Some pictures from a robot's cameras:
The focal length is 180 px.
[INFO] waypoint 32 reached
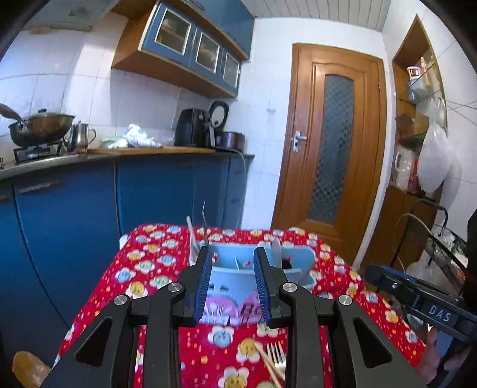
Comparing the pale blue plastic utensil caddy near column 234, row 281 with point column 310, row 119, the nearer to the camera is the pale blue plastic utensil caddy near column 234, row 281.
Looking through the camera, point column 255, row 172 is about 1.63 meters away.
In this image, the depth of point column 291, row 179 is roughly 1.48 meters.
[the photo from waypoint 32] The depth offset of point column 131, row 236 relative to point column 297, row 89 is -0.84 meters.
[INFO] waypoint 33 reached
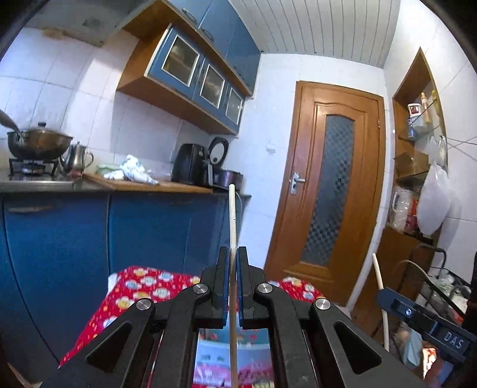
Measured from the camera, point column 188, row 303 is 0.07 meters away.
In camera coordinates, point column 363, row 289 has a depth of 1.12 meters.
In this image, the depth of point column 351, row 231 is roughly 1.28 meters.
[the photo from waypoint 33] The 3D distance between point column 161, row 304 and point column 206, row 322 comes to 0.02 meters.
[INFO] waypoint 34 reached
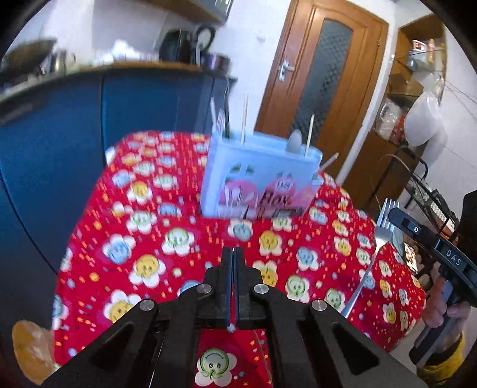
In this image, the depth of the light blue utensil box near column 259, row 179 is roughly 0.23 meters.
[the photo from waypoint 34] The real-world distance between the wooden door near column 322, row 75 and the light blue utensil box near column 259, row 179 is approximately 1.47 meters.
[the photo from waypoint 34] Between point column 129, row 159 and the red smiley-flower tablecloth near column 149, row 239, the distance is 0.20 meters.
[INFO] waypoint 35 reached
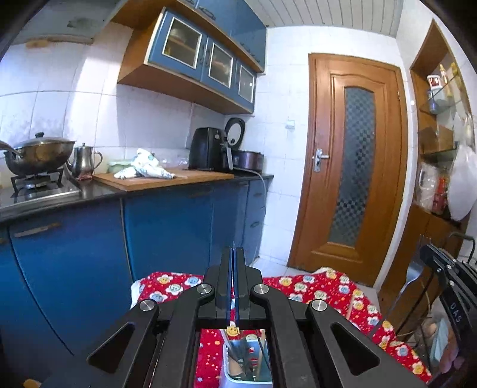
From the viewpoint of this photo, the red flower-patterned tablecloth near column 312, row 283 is 0.45 meters away.
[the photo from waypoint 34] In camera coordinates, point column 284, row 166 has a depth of 0.23 meters.
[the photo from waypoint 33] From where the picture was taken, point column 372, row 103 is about 1.12 meters away.
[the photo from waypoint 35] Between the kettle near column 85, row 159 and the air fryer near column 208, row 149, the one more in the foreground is the kettle.
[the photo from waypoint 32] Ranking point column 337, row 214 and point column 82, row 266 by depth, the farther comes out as point column 337, row 214.
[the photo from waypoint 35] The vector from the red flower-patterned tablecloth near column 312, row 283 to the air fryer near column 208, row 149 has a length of 0.93 meters.
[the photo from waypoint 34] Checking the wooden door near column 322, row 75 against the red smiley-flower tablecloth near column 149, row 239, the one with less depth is the red smiley-flower tablecloth.
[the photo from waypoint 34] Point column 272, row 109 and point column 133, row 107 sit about 1.15 meters from each other.
